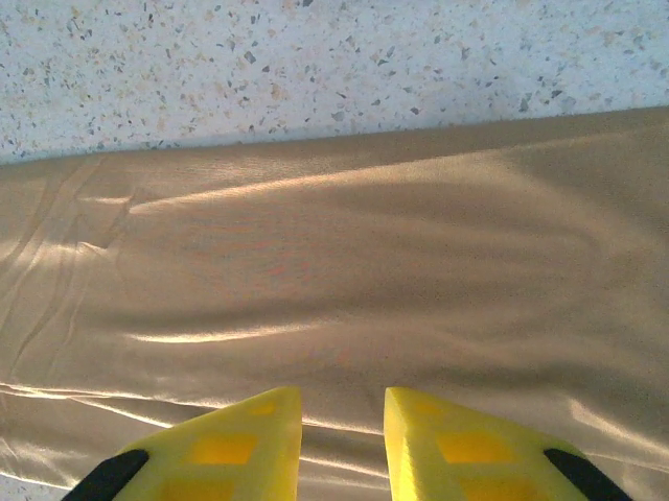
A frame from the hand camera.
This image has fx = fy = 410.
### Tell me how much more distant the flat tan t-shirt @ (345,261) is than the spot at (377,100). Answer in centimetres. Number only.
2.2

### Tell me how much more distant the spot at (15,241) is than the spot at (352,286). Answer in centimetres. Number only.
4.8

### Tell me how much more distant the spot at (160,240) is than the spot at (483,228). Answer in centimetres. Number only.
4.2

